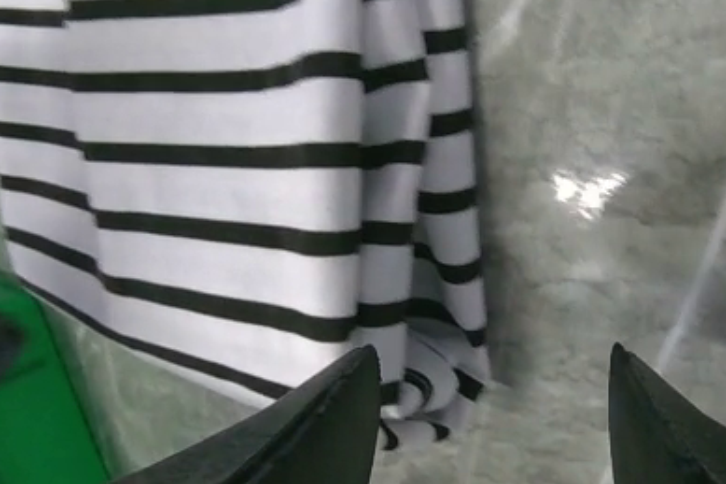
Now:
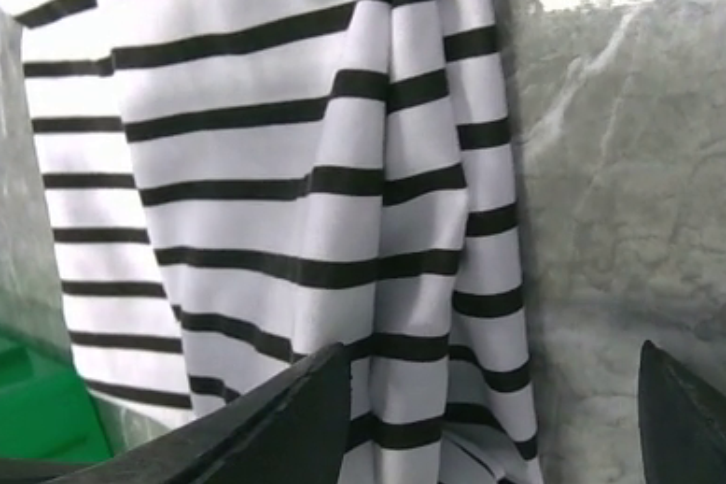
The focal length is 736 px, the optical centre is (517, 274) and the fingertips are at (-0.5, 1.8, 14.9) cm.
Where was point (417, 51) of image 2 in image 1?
out of view
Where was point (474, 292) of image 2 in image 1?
[433, 190]
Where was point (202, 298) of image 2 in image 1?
[165, 197]
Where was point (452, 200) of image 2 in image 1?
[419, 93]
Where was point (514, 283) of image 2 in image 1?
[468, 182]
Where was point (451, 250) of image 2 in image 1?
[419, 141]
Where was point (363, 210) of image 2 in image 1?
[352, 94]
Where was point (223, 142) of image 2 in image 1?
[180, 31]
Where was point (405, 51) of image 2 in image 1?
out of view
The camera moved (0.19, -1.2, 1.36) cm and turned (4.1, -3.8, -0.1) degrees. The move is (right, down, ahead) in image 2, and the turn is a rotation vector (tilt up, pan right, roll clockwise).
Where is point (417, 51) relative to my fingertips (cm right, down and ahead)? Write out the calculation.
Same point in image 1: out of view, so can't triangulate
Depth by eye ≈ 14.3 cm
Right of the camera = (x - centre x) × depth / focal length = (417 - 517) × 14.3 / 736 = -1.9 cm
Down from the camera = (y - centre y) × depth / focal length = (51 - 274) × 14.3 / 736 = -4.3 cm
From the fingertips = (right, down, depth) - fingertips = (-1.9, -4.3, 14.3) - (-0.5, 1.8, 14.9) = (-1.4, -6.1, -0.6) cm
Would the fingertips close on that exact spot? no
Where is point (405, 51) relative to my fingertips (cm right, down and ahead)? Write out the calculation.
Same point in image 1: out of view, so can't triangulate
Depth by eye ≈ 14.3 cm
Right of the camera = (x - centre x) × depth / focal length = (405 - 517) × 14.3 / 736 = -2.2 cm
Down from the camera = (y - centre y) × depth / focal length = (51 - 274) × 14.3 / 736 = -4.3 cm
From the fingertips = (right, down, depth) - fingertips = (-2.2, -4.3, 14.3) - (-0.5, 1.8, 14.9) = (-1.7, -6.1, -0.6) cm
Would the fingertips close on that exact spot? no
